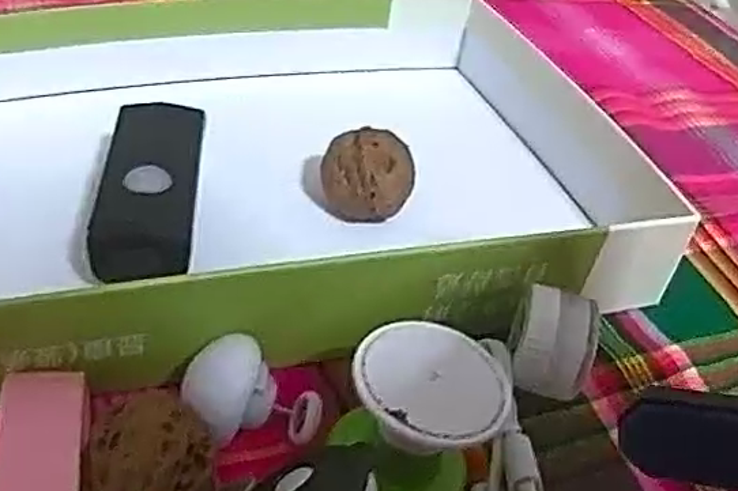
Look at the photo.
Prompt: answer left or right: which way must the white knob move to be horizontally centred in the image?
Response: Right

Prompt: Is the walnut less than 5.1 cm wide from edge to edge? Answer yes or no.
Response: Yes

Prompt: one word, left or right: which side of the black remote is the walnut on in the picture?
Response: Right

